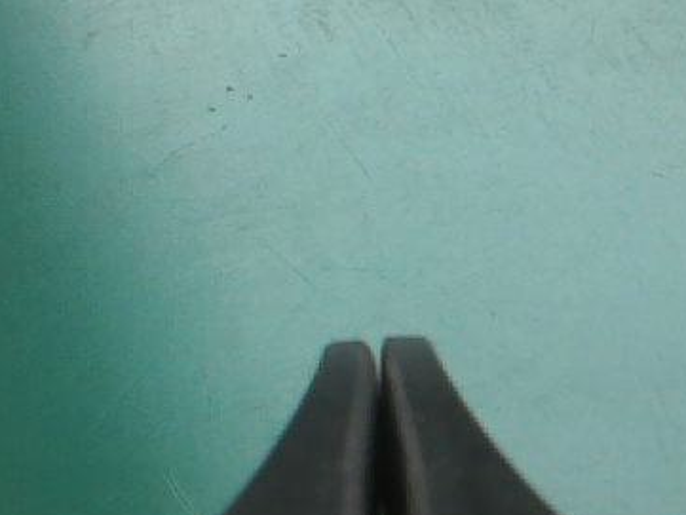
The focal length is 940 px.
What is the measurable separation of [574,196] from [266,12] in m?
0.172

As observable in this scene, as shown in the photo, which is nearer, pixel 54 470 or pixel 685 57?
pixel 54 470

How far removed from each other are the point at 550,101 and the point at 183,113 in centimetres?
15.4

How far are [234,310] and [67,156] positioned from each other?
108 millimetres

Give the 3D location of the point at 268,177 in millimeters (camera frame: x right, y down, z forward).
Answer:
(-29, -32, 371)

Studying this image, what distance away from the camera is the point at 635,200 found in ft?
1.152

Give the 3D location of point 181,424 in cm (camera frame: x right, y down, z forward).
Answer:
(-5.2, 5.3, 31.2)

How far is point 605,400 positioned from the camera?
30.5cm

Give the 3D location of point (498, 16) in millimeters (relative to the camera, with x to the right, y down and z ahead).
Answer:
(71, -110, 418)

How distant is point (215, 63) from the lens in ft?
1.354

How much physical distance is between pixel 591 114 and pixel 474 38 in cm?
6.7

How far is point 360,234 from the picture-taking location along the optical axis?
1.152 ft

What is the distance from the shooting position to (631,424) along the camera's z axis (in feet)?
0.984

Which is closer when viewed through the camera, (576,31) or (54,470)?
(54,470)

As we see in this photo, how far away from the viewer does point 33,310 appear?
0.342 metres

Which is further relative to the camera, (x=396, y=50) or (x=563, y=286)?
(x=396, y=50)

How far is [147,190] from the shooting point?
371 mm

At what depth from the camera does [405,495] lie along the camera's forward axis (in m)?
0.087

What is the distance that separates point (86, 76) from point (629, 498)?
28.0cm

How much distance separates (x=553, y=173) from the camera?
0.361 m

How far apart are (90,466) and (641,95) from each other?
9.97 inches
